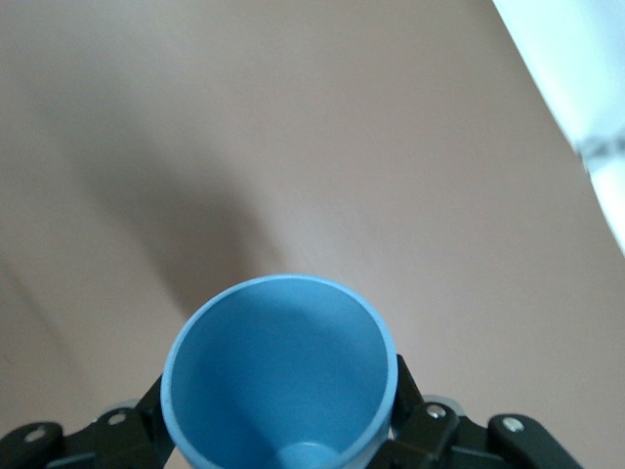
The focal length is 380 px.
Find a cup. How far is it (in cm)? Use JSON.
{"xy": [280, 371], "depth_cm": 17.3}
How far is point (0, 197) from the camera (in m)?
0.290
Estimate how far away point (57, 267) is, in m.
0.298
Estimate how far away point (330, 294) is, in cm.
15.2
